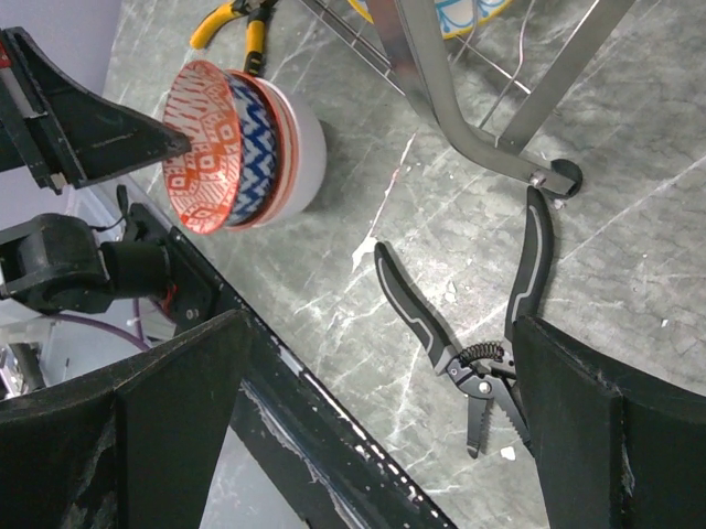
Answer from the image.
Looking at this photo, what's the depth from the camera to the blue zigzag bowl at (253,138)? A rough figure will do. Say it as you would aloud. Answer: Thirty-two centimetres.
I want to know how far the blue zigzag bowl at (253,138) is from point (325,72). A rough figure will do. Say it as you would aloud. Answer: Twelve centimetres.
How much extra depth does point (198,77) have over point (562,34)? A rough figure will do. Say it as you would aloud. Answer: Eight centimetres.
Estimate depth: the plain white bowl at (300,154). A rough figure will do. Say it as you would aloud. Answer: Thirty-four centimetres.
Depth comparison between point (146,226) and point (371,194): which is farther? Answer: Point (146,226).
